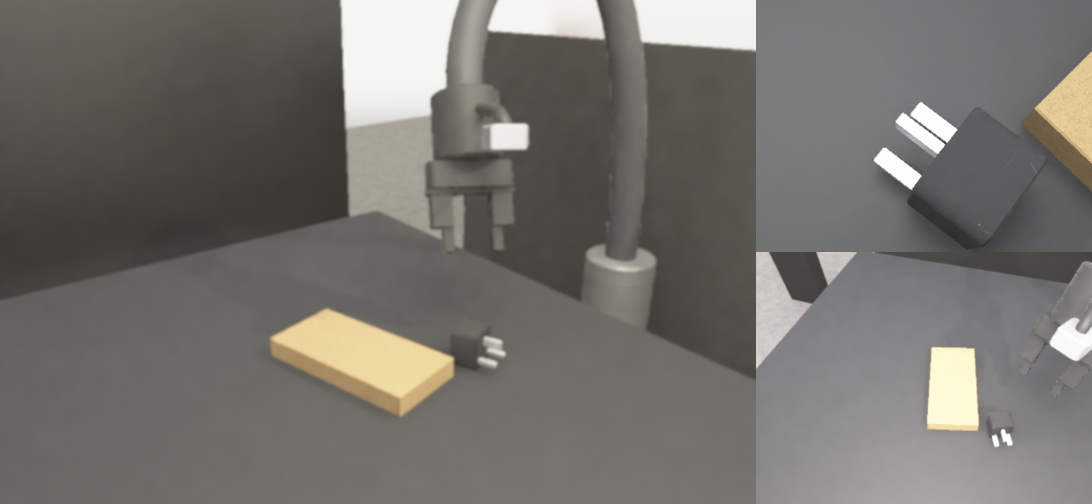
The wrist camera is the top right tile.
> Figure out whether the plug seen at (965,172) or the spot at (787,95) is nearer the camera.
the plug seen at (965,172)
> At what distance from the camera does the spot at (1009,182) appear, in millimeters? Spell it out.
one hundred seventy-five millimetres
> Tell me how far into the scene the spot at (902,65) sits, measured from the camera. [millimeters] Spell it out.
two hundred twenty-six millimetres
> Distance, the plug seen at (965,172) to the spot at (1009,182), in millimeters? Spell it out.
fourteen millimetres
